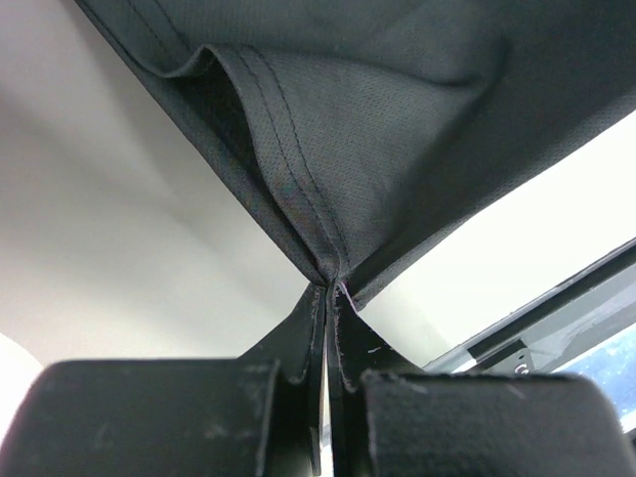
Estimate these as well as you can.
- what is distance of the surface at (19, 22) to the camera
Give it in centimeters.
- The depth is 13.2 centimeters.
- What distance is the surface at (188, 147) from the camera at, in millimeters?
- The depth is 176 millimeters.
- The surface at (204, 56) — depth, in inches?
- Somewhere near 5.7 inches.
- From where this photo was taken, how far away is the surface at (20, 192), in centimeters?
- About 16.4 centimeters.
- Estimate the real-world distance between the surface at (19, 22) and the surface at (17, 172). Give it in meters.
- My estimate is 0.057 meters.
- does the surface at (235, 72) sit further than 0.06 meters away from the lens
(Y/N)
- Y
